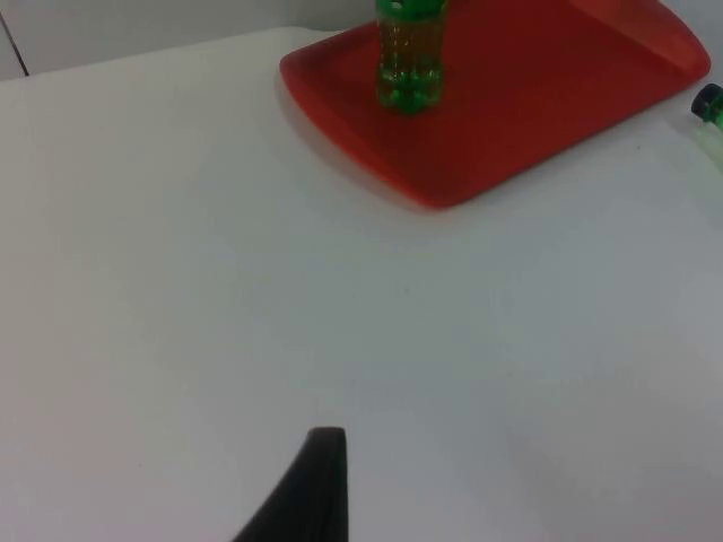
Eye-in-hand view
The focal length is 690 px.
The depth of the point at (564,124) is 24.7 in.
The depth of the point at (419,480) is 16.4 in.
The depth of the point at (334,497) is 3.6 in.
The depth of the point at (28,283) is 20.4 in.
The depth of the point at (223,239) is 21.4 in.
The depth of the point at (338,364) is 18.5 in.
